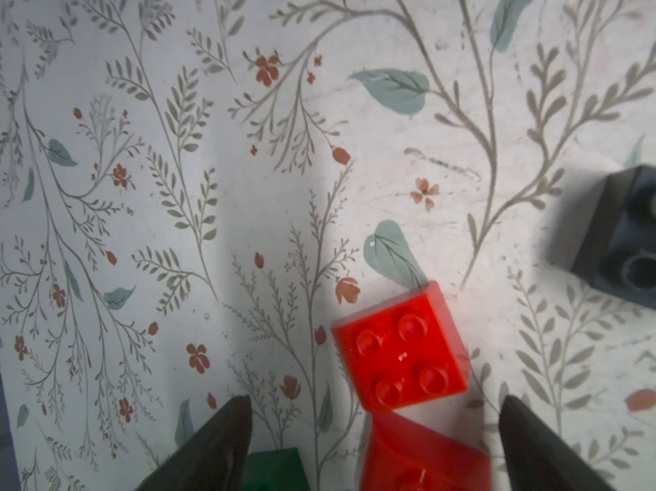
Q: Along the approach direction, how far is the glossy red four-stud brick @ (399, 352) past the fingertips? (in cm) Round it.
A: about 1 cm
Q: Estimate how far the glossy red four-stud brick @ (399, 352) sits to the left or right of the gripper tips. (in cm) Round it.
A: 1 cm to the right
